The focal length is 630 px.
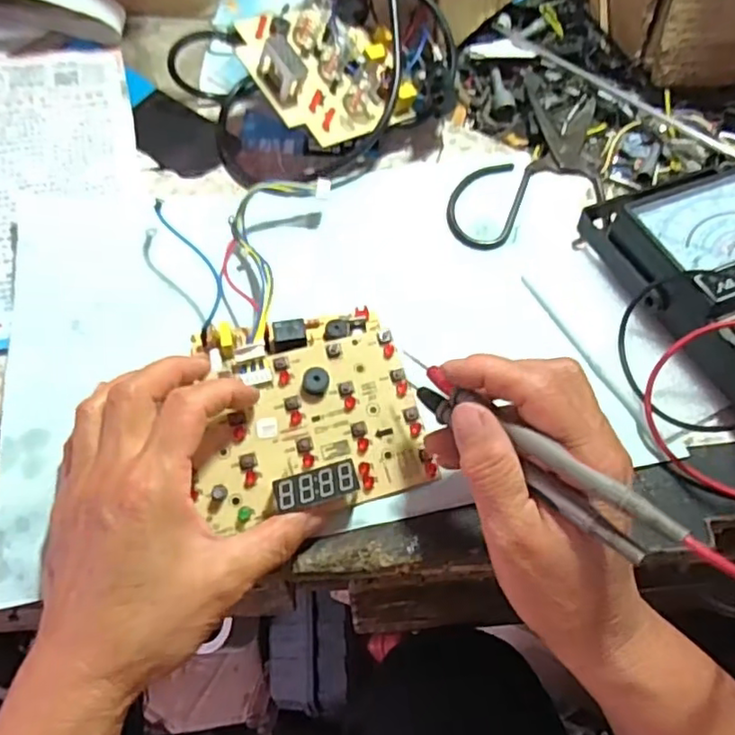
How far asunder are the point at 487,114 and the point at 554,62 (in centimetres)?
8.2

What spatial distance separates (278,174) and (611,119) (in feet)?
0.905

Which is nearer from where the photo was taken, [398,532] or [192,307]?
[398,532]

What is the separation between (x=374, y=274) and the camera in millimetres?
407

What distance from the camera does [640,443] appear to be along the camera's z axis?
1.124 ft

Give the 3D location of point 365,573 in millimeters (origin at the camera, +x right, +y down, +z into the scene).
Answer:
(-1, 101, 310)

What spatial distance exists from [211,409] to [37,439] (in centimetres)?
11.1

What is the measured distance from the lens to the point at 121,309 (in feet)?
1.274

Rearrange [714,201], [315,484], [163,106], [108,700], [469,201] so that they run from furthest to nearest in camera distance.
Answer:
[163,106] > [469,201] > [714,201] > [315,484] > [108,700]

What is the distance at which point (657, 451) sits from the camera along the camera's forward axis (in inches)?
13.27

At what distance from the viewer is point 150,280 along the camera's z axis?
0.402m

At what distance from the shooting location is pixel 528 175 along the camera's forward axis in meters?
0.456

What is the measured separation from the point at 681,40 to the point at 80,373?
487 millimetres

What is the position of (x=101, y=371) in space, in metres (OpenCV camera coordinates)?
(-0.152, 0.002, 0.367)

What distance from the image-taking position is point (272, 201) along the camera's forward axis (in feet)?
1.433

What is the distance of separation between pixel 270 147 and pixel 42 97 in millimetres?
176

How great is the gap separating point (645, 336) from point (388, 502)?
0.625 ft

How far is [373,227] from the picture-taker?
1.426ft

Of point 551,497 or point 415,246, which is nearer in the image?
point 551,497

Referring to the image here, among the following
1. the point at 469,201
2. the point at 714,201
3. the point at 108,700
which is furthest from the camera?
the point at 469,201

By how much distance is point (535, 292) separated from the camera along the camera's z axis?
1.304 feet

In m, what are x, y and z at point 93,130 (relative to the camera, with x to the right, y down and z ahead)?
(-0.203, -0.175, 0.475)

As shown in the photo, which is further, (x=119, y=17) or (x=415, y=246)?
(x=119, y=17)
